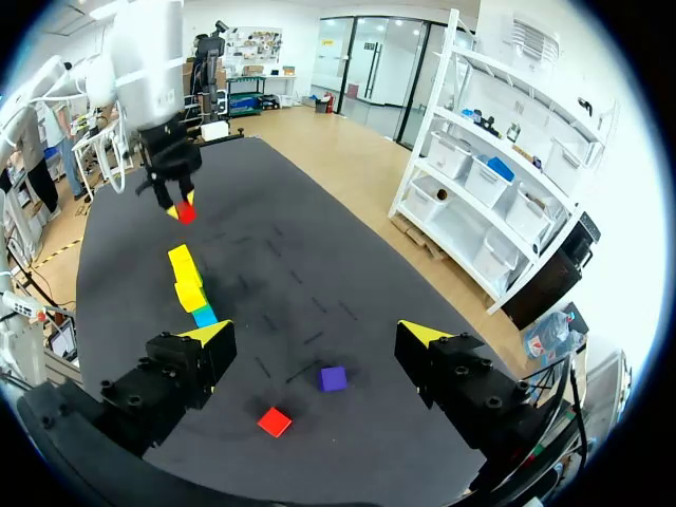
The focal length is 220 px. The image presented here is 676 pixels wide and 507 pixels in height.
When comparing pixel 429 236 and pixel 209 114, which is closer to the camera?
pixel 429 236

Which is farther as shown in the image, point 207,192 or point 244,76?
point 244,76

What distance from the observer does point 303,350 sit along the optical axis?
0.984 ft

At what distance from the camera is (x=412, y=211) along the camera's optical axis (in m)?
1.581

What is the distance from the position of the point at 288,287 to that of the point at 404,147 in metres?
3.341

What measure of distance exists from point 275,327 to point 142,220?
42.8 centimetres

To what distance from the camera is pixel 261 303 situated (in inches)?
13.40

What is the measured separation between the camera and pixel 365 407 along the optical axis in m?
0.249

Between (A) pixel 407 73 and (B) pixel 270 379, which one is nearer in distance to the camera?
(B) pixel 270 379

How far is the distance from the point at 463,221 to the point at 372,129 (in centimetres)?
248.8

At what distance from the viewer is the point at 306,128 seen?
2860 millimetres

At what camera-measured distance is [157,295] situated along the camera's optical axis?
1.004ft

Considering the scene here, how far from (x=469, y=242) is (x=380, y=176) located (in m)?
1.146

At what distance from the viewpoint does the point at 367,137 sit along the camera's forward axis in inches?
116.85

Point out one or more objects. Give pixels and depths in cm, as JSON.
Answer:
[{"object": "purple cube", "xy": [335, 376], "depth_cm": 25.1}, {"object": "bench", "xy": [318, 269], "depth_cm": 40.4}, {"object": "loose red cube", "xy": [276, 421], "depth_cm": 20.0}]

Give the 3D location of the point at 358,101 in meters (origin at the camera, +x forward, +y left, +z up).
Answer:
(3.196, -0.593, 2.449)

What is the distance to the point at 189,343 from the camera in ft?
0.228

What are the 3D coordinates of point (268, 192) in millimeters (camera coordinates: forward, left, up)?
(543, 138, 135)
